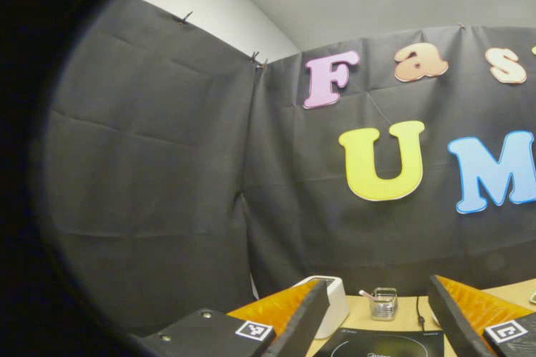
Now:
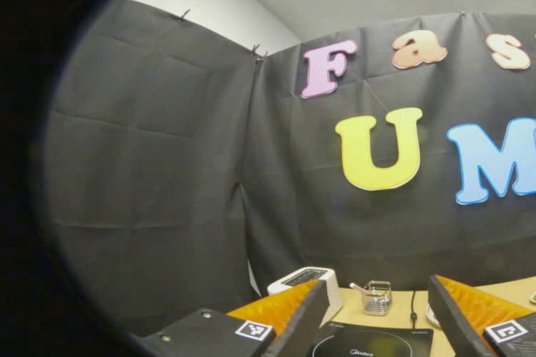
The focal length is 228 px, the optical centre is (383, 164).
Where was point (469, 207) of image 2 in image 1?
[468, 215]
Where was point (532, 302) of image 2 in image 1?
[531, 302]
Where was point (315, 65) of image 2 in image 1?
[318, 75]
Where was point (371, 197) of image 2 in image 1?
[374, 207]
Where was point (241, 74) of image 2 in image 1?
[241, 81]
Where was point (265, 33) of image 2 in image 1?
[264, 40]
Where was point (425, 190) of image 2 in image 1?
[426, 200]
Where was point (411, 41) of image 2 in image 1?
[412, 53]
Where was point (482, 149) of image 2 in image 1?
[481, 161]
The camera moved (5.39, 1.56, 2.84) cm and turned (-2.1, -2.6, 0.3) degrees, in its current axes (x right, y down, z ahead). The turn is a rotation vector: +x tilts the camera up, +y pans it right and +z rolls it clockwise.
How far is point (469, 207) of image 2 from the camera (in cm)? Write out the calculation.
In image 1: (468, 215)
Lens distortion: too large to triangulate
Depth by eye ≈ 78.0 cm
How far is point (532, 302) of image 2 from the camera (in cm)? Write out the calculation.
In image 1: (531, 302)
Lens distortion: too large to triangulate
Depth by eye ≈ 46.9 cm
